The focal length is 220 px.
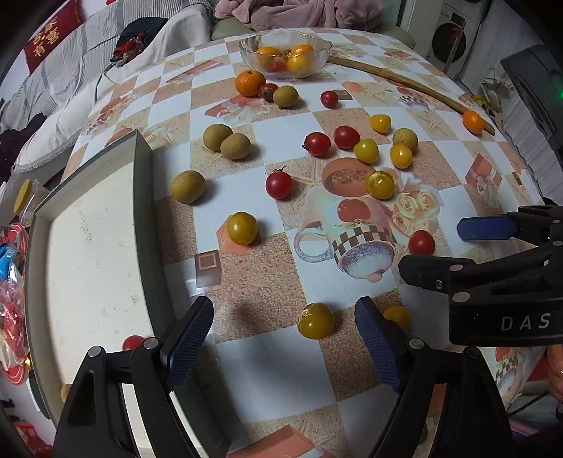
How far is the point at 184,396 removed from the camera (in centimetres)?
9.1

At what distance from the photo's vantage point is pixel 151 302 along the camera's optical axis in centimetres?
10.9

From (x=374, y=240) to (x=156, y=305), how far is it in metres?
0.15

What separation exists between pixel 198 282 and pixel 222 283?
0.059 feet

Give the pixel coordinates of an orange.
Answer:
(472,122)

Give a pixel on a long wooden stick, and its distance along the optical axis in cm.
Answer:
(405, 83), 23.1 cm

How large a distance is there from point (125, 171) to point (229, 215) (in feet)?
0.48

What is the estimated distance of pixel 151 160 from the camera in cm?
18.4

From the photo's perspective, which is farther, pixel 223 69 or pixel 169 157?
pixel 223 69

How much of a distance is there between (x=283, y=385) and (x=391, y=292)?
96 mm

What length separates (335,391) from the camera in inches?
4.48

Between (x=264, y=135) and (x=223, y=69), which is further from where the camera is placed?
(x=223, y=69)

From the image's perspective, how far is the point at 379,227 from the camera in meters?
0.15

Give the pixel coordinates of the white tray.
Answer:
(143, 197)

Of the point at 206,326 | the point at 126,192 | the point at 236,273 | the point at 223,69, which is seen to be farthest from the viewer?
the point at 223,69

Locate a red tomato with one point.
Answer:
(133, 342)

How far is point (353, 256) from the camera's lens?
14.6 centimetres

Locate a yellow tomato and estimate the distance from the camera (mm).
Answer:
(316, 321), 115 mm

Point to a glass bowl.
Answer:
[285,53]

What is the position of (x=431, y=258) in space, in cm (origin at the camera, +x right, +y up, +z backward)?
(8.0, -0.9, -9.7)

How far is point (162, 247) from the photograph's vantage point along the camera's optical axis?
15.3cm

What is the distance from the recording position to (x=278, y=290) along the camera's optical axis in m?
0.14

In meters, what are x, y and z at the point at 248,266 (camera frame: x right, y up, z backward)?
(-0.024, -0.017, -0.146)
